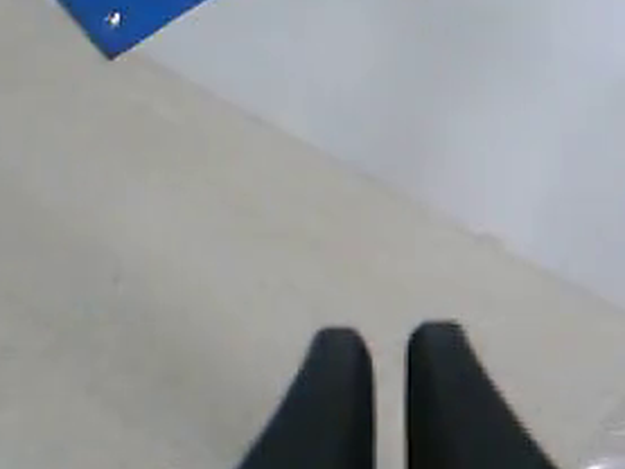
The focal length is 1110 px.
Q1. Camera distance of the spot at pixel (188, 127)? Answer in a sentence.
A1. The camera is 89.3 cm from the spot at pixel (188, 127).

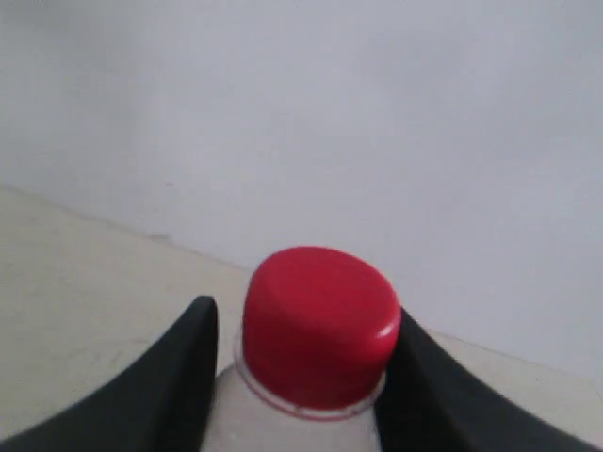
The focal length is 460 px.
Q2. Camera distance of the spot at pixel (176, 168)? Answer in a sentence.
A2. The camera is 43.4 cm from the spot at pixel (176, 168).

